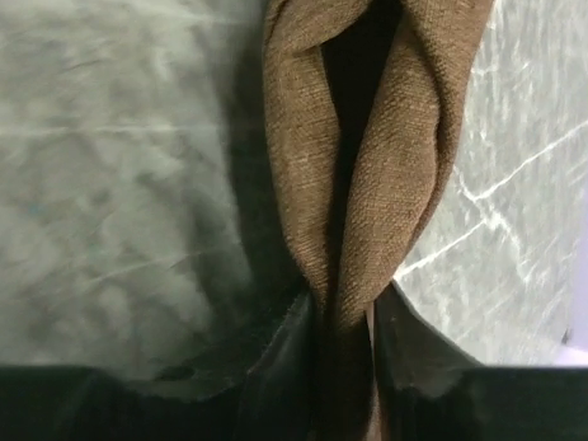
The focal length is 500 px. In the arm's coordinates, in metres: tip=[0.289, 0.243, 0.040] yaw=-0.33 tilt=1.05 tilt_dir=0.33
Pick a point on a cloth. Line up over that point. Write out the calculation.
Cloth: at (380, 8)
Going straight down, the gripper lands at: (269, 258)
Gap right in the picture ≈ 0.008 m
Gap up in the picture ≈ 0.077 m
Picture right, in the arm's axes = (cos(yaw), sin(yaw)) = (cos(-0.33), sin(-0.33)) = (0.946, -0.324)
Picture up, in the arm's axes = (-sin(yaw), cos(yaw)) = (0.324, 0.946)
Move = gap right × picture right + gap up × picture up = 0.008 × (0.946, -0.324) + 0.077 × (0.324, 0.946) = (0.033, 0.070) m
Target = tip + move = (0.289, 0.243) + (0.033, 0.070) = (0.322, 0.313) m
Distance to move = √(0.033² + 0.070²) = 0.077 m
Lined up to begin with (within 0.02 m)? 0.077 ≥ 0.02, so no
